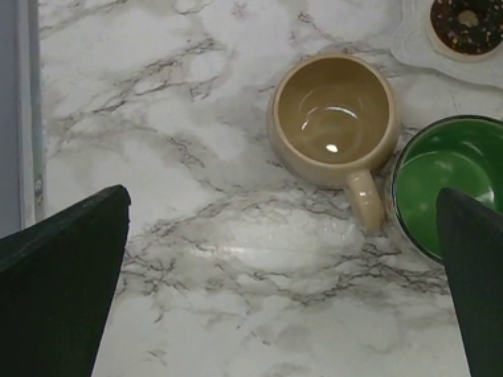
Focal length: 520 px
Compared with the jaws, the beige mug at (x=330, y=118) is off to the right.
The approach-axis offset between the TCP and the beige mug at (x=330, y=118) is 21.3cm.
